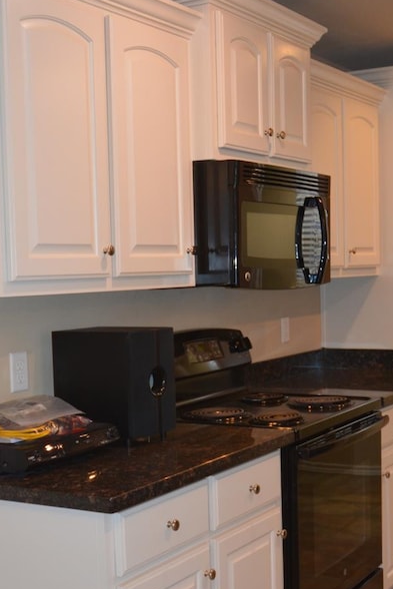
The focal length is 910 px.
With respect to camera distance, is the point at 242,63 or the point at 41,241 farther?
the point at 242,63

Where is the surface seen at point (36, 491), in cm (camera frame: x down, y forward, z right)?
(46, 213, -38)

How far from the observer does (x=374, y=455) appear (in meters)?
3.36

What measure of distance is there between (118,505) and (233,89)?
1.52m

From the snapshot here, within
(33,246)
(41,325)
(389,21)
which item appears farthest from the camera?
(389,21)

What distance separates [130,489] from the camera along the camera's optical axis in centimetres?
210

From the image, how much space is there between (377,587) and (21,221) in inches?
79.6

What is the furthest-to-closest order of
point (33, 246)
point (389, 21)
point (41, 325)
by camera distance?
point (389, 21), point (41, 325), point (33, 246)

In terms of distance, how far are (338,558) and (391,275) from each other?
66.4 inches

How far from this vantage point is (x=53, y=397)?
8.45 ft

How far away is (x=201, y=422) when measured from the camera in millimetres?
3005

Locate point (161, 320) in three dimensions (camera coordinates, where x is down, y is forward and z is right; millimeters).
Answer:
(97, 3309, -127)

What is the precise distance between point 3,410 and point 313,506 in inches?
41.8

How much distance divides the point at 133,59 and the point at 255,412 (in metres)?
1.28

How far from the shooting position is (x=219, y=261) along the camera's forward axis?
9.67 ft

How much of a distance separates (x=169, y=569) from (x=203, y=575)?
0.17 m

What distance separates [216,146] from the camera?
2.94 metres

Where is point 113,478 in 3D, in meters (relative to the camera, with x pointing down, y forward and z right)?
(0.45, 2.21, -0.20)

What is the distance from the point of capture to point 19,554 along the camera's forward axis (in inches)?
87.0

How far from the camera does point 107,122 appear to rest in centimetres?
255

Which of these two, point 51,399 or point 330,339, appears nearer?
point 51,399

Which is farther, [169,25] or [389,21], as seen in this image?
[389,21]

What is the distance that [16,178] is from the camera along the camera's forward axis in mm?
2239
